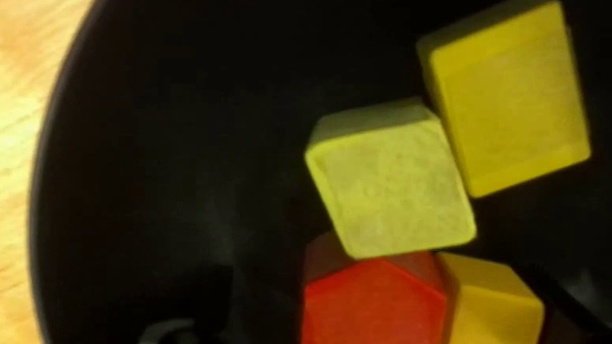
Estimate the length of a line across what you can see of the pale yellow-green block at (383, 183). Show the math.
True size: about 2.9 cm
Edge pixels: (324, 204), (454, 159)
Size in the image = sqrt((454 - 324)^2 + (204 - 159)^2) = 138 px
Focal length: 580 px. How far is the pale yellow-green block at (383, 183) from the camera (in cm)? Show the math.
Distance from the camera = focal length * true size / size in the image = 580 * 2.9 / 138 = 12.2 cm
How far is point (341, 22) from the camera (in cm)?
13.3
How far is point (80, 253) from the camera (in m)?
0.120
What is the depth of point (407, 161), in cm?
12.1
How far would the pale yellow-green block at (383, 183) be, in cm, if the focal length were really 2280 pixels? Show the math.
Distance from the camera = focal length * true size / size in the image = 2280 * 2.9 / 138 = 47.9 cm
